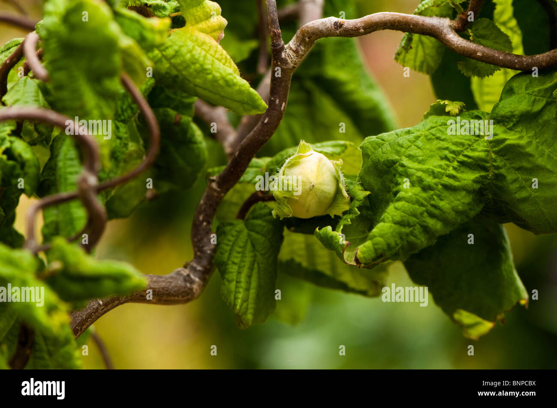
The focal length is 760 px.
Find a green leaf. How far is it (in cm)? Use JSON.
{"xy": [249, 265], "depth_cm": 19.3}
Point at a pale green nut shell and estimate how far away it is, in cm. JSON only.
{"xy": [312, 186], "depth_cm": 17.8}
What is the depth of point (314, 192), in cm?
17.9
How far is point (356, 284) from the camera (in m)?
0.226
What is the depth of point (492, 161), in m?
0.174
